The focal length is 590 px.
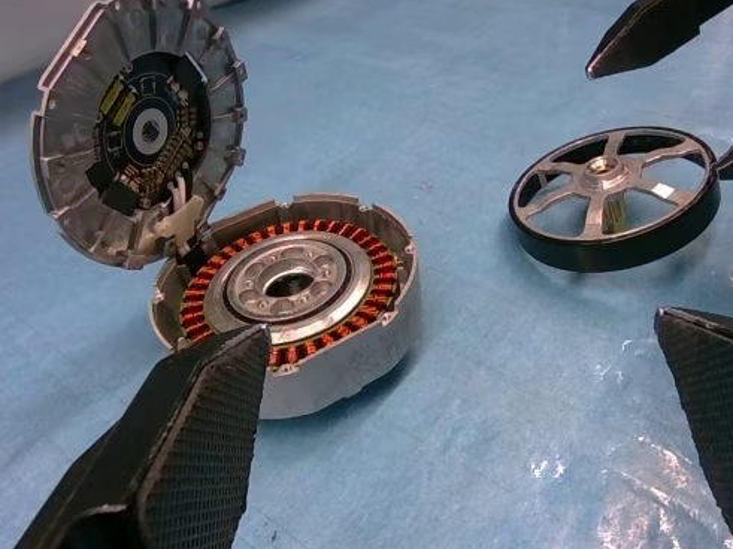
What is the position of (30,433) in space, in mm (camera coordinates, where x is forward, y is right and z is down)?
(214, -117, 56)

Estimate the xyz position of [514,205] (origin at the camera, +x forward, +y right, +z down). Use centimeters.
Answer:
(25.6, 6.5, -3.0)

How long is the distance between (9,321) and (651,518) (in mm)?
259

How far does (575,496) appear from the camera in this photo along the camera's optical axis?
171 mm

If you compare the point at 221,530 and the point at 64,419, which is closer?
the point at 221,530

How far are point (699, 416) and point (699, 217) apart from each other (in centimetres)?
15.0

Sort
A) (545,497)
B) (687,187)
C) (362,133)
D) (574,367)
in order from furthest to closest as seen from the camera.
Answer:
(362,133)
(687,187)
(574,367)
(545,497)

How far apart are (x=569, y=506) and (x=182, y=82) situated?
0.609 feet

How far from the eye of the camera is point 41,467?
20.2 cm

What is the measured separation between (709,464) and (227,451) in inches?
2.88

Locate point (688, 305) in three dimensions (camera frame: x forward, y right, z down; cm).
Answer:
(22.0, 12.4, 1.2)

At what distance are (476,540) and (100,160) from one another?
15.9 cm

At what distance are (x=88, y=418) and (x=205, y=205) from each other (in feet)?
0.29

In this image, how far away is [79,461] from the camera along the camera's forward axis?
2.76 inches

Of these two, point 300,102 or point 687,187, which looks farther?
point 300,102

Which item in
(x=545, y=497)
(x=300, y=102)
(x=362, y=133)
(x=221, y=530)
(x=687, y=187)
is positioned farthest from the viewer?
(x=300, y=102)

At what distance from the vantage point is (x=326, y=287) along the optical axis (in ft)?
0.67

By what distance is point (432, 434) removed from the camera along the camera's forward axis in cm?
19.3

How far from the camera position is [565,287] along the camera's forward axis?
235 millimetres

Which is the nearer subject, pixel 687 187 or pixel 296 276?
pixel 296 276

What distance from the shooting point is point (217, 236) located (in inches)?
9.24

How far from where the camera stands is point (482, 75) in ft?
1.34

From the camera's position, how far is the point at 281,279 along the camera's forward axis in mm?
215
